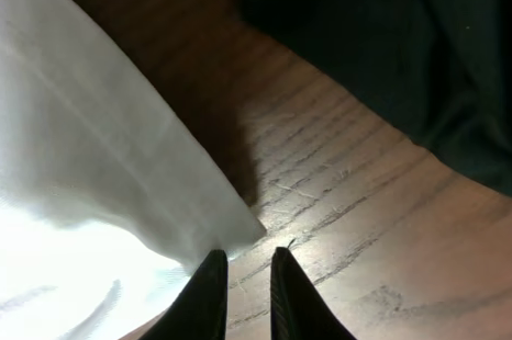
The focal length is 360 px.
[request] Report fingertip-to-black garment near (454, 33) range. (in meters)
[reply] Roughly 0.080 m.
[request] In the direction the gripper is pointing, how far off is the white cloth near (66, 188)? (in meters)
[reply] Roughly 0.010 m.
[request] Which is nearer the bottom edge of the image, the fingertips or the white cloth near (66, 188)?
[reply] The fingertips.
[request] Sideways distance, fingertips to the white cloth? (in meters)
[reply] Left: 0.049 m.
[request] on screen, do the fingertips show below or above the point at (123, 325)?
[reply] Above.
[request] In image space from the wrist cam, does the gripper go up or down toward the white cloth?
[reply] Up.
